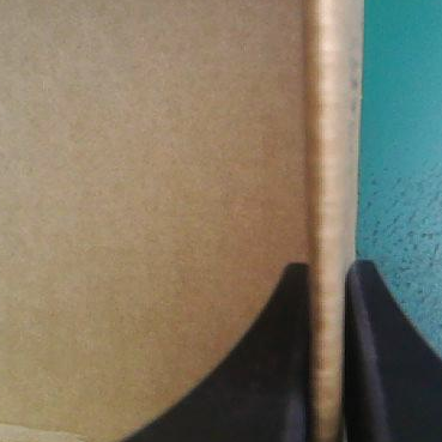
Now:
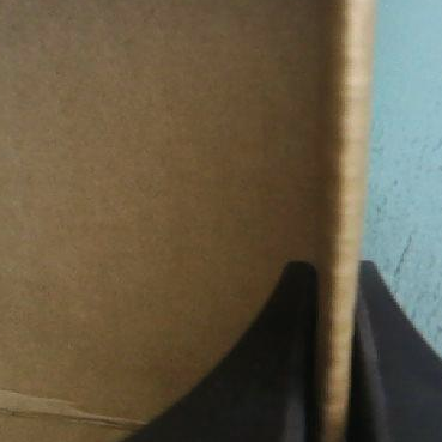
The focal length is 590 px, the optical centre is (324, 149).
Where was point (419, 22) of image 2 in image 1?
out of view
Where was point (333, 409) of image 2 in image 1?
moved
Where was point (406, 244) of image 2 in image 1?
out of view
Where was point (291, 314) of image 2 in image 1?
on the gripper
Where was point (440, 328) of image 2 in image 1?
out of view
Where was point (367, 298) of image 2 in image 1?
on the gripper
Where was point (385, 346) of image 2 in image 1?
on the gripper
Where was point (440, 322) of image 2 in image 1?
out of view
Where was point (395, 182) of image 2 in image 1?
out of view
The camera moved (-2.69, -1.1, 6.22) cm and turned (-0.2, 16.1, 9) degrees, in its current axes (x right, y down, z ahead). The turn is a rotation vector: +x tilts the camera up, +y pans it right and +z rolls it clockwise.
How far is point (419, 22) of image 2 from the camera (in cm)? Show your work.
In image 1: out of view, so can't triangulate
Estimated depth ≈ 44.6 cm
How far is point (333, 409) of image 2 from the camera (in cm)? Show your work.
In image 1: it moved, so can't triangulate
Estimated depth ≈ 9.1 cm
